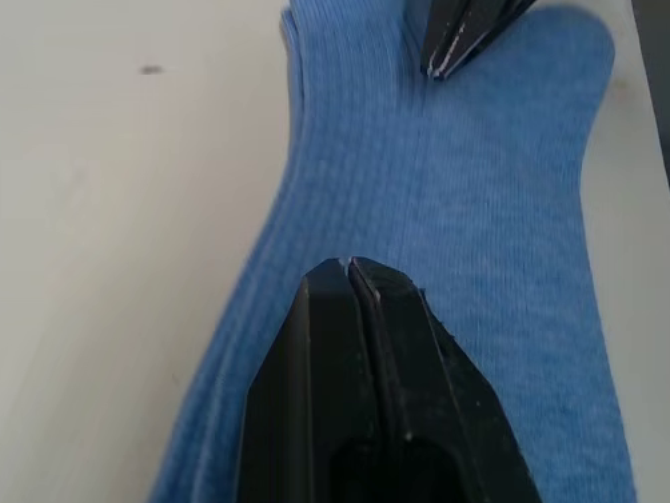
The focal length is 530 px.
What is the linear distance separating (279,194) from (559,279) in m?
0.07

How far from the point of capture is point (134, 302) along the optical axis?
12.2cm

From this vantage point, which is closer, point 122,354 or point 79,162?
point 122,354

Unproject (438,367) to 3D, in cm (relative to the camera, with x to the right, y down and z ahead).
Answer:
(1.3, 1.4, 6.6)

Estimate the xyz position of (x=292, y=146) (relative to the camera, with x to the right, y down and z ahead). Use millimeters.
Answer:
(-12, -29, 145)

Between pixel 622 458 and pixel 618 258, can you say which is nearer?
pixel 622 458

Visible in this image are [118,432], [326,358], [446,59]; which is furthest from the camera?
[446,59]

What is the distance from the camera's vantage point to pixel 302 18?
6.79 inches

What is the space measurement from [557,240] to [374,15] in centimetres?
9.2

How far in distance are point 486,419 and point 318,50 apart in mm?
132

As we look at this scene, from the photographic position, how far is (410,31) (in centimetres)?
16.6

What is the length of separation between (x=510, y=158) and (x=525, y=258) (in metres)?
0.03

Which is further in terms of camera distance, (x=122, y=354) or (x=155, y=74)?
(x=155, y=74)

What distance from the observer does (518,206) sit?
13.6cm

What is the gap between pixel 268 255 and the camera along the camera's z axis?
0.408ft

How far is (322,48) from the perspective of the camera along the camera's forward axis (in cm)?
16.4

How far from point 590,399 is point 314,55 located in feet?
0.39

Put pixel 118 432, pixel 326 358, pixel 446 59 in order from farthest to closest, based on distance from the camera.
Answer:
pixel 446 59
pixel 118 432
pixel 326 358

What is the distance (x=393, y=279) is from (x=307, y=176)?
0.06 m

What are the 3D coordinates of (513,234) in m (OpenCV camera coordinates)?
(0.043, -0.004, 0.129)

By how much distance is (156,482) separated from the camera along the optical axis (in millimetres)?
102

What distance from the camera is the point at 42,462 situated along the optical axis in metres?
0.10

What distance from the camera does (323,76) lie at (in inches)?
6.20
